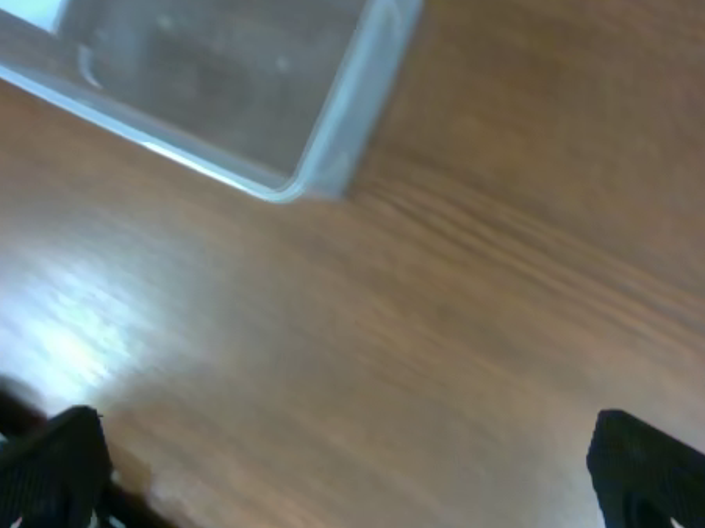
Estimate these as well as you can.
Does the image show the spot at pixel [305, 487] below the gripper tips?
Yes.
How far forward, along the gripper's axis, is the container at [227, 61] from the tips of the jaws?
36.5 centimetres.
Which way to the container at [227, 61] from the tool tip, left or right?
Left.
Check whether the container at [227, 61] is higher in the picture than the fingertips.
Yes.
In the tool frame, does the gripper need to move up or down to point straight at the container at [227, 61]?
Up.
